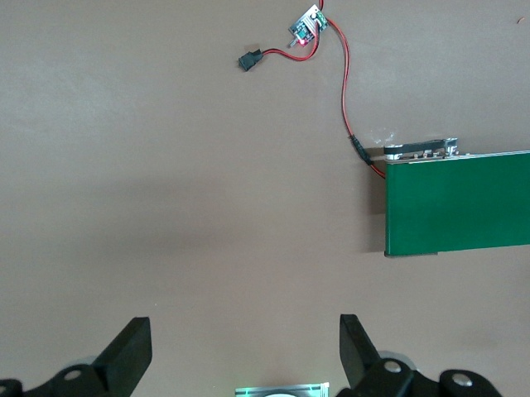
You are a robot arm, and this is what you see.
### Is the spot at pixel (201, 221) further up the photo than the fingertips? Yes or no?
yes

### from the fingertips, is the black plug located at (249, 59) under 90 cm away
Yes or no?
yes

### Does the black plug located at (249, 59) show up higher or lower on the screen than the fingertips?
higher

